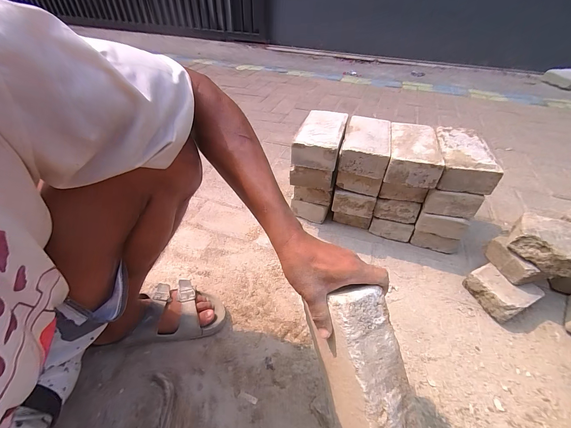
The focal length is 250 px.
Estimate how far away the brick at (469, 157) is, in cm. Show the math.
Endpoints: (468, 129), (468, 193)
Actual size ≈ 14.8 cm
Size in pixels = 193 − 129 = 64 px
Distance from the camera = focal length × actual size ÷ size in pixels = 250 × 14.8 ÷ 64 = 57.8 cm
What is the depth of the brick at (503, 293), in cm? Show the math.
Endpoints: (484, 264), (523, 310)
Actual size ≈ 13.5 cm
Size in pixels = √((523 − 484)² + (310 − 264)²) = 60 px
Distance from the camera = focal length × actual size ÷ size in pixels = 250 × 13.5 ÷ 60 = 56.2 cm
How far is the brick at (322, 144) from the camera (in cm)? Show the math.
Endpoints: (326, 110), (310, 168)
Actual size ≈ 15.2 cm
Size in pixels = √((326 − 310)² + (168 − 110)²) = 60 px
Distance from the camera = focal length × actual size ÷ size in pixels = 250 × 15.2 ÷ 60 = 63.3 cm
